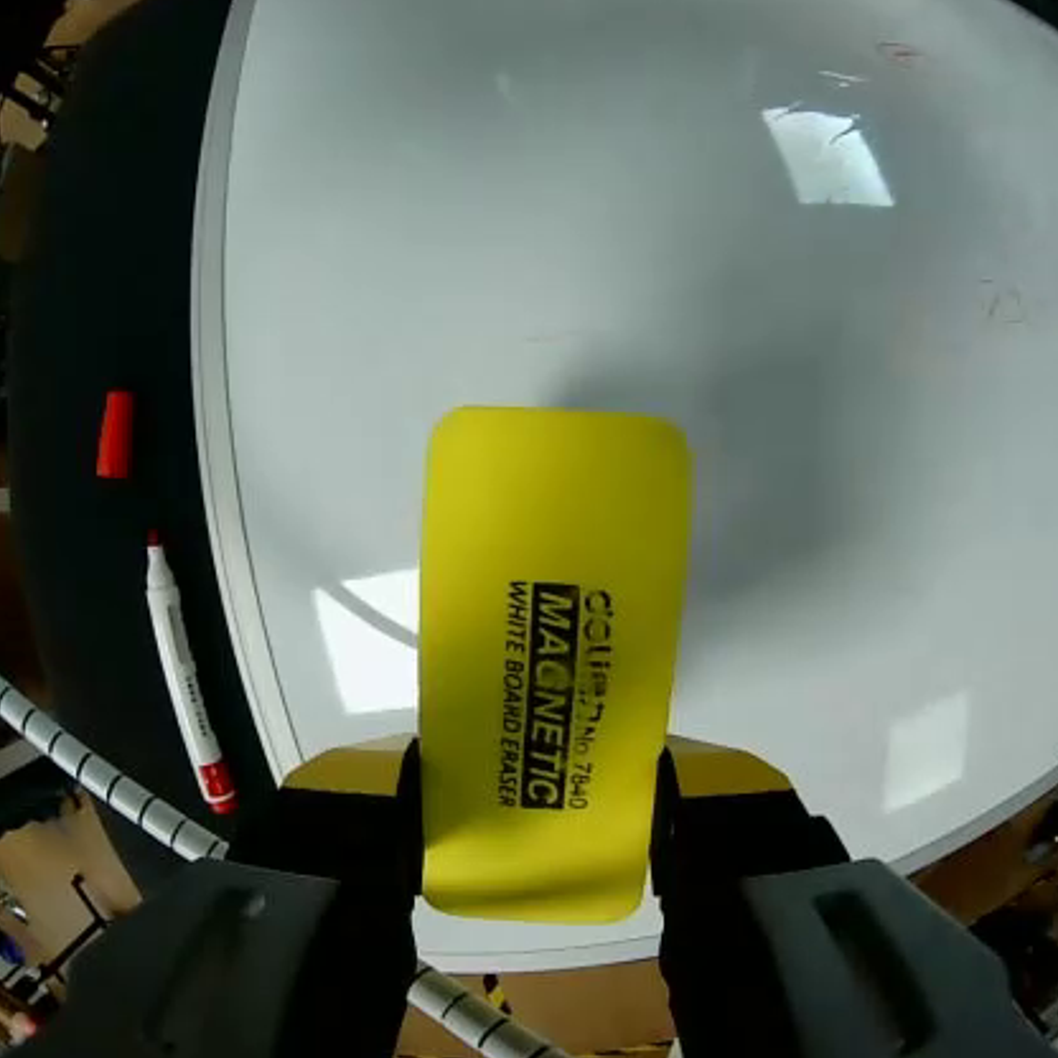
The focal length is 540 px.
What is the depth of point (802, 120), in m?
0.165
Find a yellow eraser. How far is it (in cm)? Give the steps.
Pixel: (555, 517)
Edges: (421, 658), (672, 672)
Apparent span = sqrt((672 - 421)**2 + (672 - 658)**2) = 251 px
Real span ~ 4.3 cm
Distance = focal length * real span / apparent span = 540 * 4.3 / 251 = 9.3 cm
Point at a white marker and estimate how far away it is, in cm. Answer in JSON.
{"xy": [214, 784], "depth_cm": 18.3}
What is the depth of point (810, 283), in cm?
16.9
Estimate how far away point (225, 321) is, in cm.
17.8
